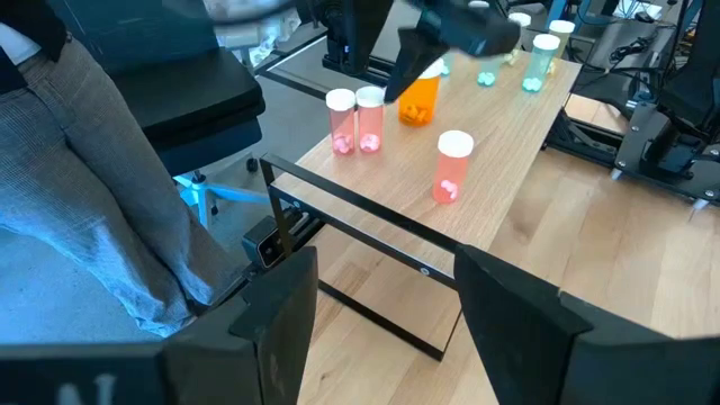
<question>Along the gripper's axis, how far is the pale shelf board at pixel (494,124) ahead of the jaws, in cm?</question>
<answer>31.0 cm</answer>
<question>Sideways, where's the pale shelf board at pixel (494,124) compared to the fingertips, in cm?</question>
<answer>right 13.9 cm</answer>
